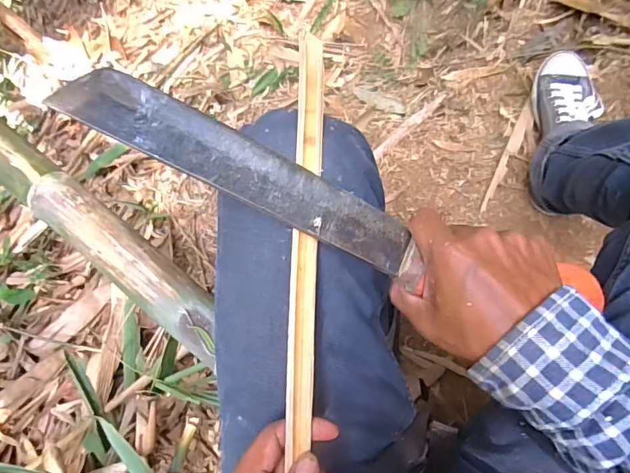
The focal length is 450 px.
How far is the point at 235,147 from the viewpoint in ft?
0.997

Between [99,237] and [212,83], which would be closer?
[99,237]

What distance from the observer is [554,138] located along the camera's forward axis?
0.693 meters

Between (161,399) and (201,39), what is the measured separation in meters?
1.441

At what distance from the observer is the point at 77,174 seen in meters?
1.259

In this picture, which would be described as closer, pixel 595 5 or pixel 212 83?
pixel 595 5

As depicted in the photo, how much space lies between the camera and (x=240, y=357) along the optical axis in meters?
0.343

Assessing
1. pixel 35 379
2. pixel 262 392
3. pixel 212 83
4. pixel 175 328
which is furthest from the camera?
pixel 212 83

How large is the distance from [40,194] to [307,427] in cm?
53.5

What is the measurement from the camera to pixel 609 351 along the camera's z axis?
0.254 m

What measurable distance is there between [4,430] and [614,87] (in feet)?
3.892

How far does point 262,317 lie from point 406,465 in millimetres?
169

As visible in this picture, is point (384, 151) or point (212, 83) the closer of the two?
point (384, 151)

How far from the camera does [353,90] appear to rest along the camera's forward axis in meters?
1.241

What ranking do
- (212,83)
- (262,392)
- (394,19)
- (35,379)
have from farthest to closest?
(212,83)
(394,19)
(35,379)
(262,392)

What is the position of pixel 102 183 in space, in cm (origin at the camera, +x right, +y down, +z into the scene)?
(-58.8, -14.4, 125.1)

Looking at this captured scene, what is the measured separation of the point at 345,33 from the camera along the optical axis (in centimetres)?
137.9

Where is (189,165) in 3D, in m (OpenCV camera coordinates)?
(-0.080, -0.045, 0.291)

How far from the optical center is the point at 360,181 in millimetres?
335

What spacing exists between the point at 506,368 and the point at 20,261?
3.832 ft

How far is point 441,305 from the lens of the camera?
0.926ft

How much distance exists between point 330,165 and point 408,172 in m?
0.638

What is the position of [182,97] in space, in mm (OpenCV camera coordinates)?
(-413, -432, 1428)
